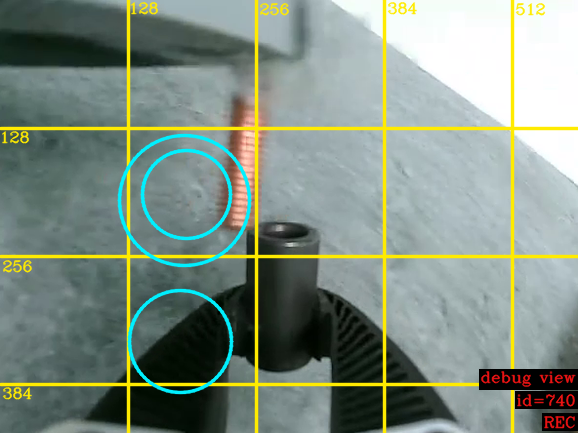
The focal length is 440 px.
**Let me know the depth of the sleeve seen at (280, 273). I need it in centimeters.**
11.2

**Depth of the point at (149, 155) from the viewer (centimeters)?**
24.6

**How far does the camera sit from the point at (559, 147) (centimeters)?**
40.5

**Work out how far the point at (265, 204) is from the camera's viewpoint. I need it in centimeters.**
25.4

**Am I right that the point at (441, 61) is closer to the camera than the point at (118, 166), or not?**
nope

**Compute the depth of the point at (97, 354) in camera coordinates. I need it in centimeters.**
17.4

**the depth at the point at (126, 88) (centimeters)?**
27.3

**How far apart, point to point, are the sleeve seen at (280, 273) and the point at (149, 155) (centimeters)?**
16.1

